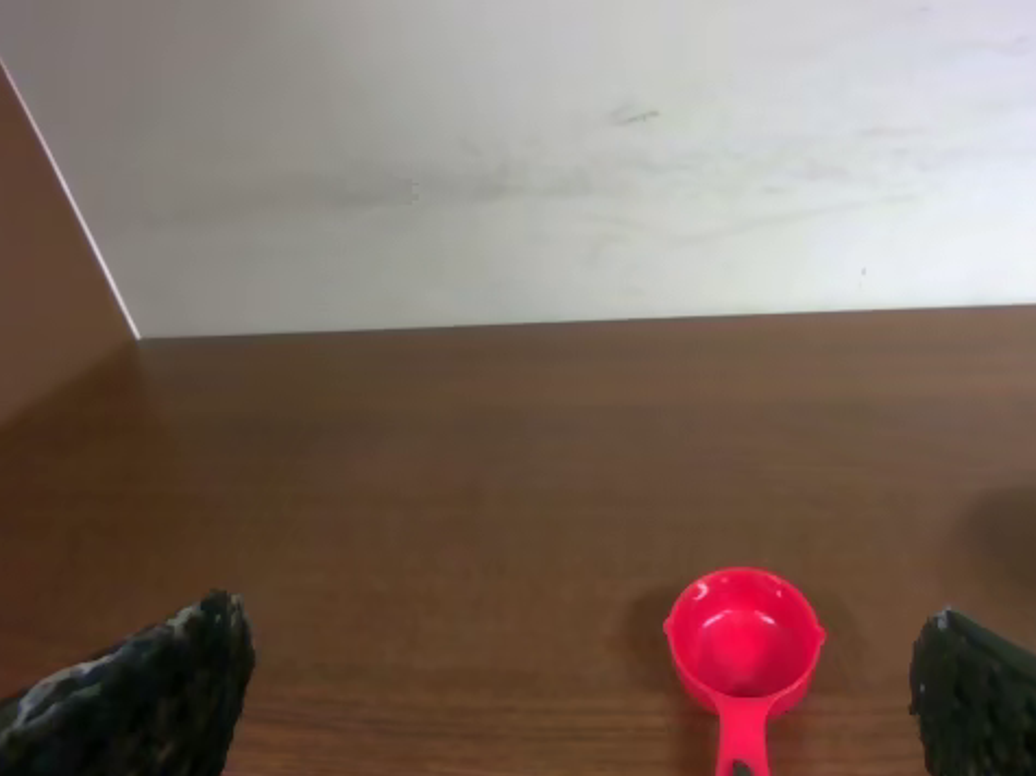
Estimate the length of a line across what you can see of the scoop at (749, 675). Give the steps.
Real size ≈ 5.3 cm
Endpoints: (691, 695), (819, 651)
Size in pixels = √((819 − 691)² + (695 − 651)²) = 135 px
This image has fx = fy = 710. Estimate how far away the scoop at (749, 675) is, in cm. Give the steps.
Depth = focal length × real size ÷ size in pixels = 710 × 5.3 ÷ 135 = 27.9 cm
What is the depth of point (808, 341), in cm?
55.9
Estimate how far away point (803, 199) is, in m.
0.568
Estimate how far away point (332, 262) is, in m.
0.642
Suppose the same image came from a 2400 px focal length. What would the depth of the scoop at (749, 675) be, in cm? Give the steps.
Depth = focal length × real size ÷ size in pixels = 2400 × 5.3 ÷ 135 = 94.2 cm
